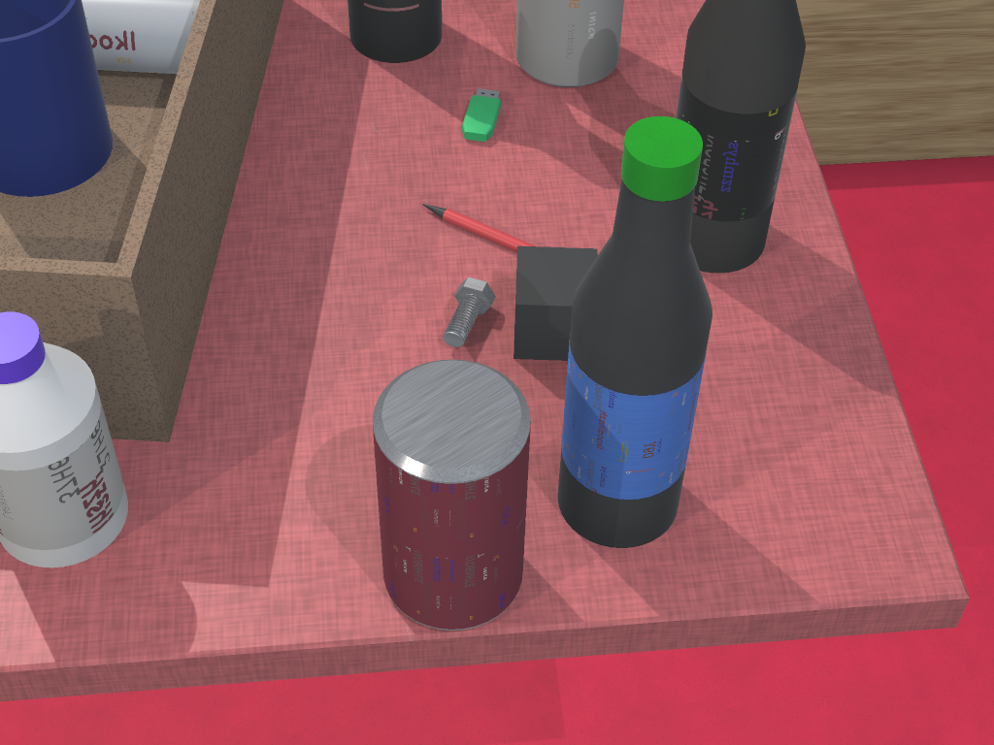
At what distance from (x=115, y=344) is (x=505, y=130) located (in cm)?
31.5

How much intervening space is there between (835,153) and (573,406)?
147.9cm

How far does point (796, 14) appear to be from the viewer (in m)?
0.765

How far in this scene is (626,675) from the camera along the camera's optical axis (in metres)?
1.582

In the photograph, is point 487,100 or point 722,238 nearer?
point 722,238

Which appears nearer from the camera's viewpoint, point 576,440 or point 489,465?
point 489,465

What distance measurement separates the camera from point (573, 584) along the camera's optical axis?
2.409 feet

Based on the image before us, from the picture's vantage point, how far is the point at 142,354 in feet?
2.412

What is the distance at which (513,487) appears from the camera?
650 millimetres

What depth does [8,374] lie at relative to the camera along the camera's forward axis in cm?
65.5

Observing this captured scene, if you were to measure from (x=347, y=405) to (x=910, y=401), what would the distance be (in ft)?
3.836

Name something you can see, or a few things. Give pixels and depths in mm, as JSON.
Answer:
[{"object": "can", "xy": [451, 492], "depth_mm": 631}, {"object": "block", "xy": [546, 299], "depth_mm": 797}]

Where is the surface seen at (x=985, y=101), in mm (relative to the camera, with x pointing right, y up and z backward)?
(642, 356, -2033)

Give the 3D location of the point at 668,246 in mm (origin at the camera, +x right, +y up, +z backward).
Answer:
(68, 50, -615)

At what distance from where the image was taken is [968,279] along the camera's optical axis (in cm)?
195.9

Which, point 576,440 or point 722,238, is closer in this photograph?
point 576,440

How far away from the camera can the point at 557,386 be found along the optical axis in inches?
32.06
